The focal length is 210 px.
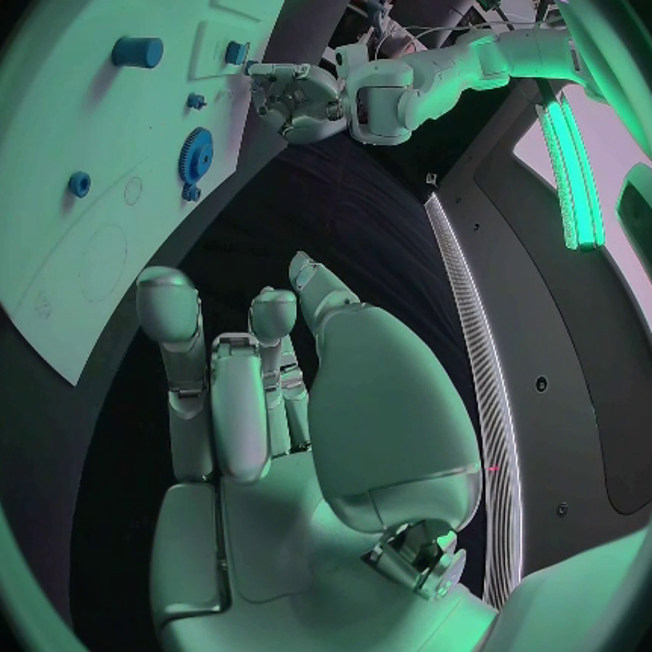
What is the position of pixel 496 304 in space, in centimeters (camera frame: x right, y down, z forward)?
(132.7, -13.8, 125.3)

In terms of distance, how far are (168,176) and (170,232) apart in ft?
0.242

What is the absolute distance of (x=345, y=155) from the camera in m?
1.955

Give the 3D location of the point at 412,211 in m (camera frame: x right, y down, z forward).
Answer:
(1.038, -1.113, 2.188)

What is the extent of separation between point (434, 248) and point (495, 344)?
3.680ft

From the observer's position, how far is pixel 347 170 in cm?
172.9

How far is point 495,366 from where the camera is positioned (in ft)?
3.628

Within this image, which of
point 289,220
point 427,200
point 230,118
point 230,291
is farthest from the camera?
point 427,200

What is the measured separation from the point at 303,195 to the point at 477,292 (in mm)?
1539

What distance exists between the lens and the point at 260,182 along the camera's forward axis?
3.339ft

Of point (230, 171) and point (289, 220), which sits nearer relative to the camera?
point (230, 171)

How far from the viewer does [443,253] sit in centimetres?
201.6

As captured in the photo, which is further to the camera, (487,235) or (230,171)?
(487,235)

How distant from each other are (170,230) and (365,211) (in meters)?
1.490

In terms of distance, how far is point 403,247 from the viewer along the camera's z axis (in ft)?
5.028

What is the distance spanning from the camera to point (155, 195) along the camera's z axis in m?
0.161

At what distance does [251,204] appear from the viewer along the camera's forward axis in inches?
35.66

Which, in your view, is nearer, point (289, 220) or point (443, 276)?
point (289, 220)

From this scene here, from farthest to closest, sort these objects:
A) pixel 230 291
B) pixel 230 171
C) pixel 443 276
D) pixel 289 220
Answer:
pixel 443 276
pixel 289 220
pixel 230 291
pixel 230 171

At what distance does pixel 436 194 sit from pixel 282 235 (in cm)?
283.5

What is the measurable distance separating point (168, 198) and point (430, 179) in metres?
3.456

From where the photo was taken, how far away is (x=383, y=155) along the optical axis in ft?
8.344

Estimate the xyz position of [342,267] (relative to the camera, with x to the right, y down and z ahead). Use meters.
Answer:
(0.085, -0.243, 1.028)
